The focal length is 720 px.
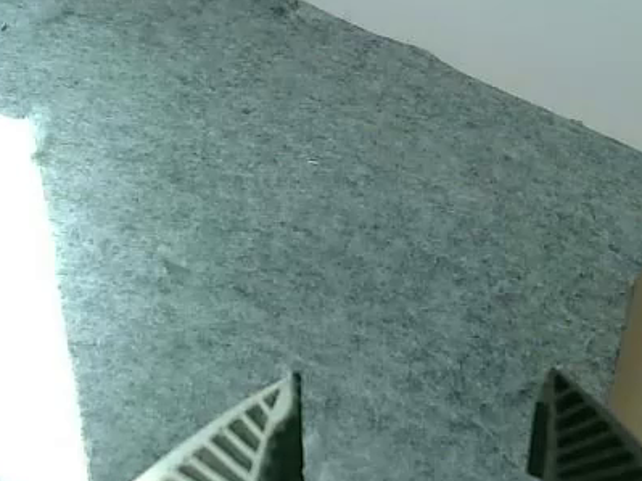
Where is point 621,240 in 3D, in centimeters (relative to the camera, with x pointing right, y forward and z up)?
(18.3, 42.9, 0.0)

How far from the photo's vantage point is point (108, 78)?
43.6cm

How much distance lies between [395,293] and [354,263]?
0.089 ft

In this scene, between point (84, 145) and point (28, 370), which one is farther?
point (84, 145)

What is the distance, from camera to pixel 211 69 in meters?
0.459

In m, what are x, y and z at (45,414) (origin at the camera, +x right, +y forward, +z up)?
(-0.105, 0.288, -0.067)

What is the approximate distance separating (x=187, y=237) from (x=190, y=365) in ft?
0.245

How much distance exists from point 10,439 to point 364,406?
0.140m

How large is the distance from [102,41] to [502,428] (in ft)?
1.065

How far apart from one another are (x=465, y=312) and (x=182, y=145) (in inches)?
7.05

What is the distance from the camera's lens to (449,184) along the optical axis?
43.4cm

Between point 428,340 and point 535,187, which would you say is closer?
point 428,340

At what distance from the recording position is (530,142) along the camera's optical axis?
479 millimetres

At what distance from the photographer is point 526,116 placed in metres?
0.497

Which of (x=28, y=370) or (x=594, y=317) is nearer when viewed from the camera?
(x=28, y=370)

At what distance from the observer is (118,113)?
417 millimetres

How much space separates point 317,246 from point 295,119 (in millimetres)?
101

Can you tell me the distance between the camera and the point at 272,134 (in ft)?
1.417

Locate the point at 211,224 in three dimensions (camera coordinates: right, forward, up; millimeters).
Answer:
(-55, 374, 8)

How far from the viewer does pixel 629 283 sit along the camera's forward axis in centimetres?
40.6

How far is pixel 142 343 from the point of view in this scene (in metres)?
0.319
